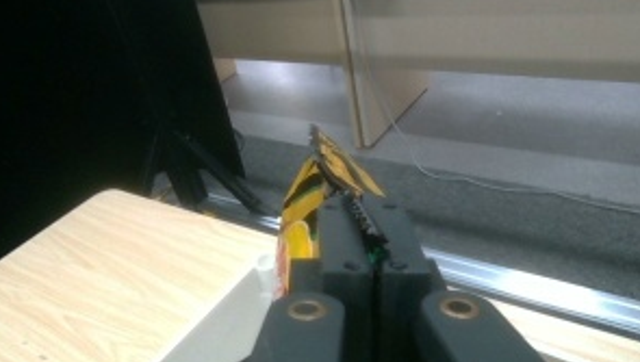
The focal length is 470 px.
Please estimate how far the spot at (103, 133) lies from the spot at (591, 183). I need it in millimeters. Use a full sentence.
Taking depth into account, the spot at (103, 133) and the spot at (591, 183) are 1465 millimeters apart.
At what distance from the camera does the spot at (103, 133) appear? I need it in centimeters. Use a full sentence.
The spot at (103, 133) is at a depth of 140.7 centimeters.
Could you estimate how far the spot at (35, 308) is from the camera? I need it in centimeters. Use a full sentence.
The camera sees the spot at (35, 308) at a depth of 44.8 centimeters.
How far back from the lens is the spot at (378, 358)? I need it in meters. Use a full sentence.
The spot at (378, 358) has a depth from the camera of 0.082 meters.
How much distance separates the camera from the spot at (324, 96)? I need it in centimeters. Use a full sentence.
The spot at (324, 96) lies at roughly 230.3 centimeters from the camera.
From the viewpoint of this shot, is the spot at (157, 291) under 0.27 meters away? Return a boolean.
false
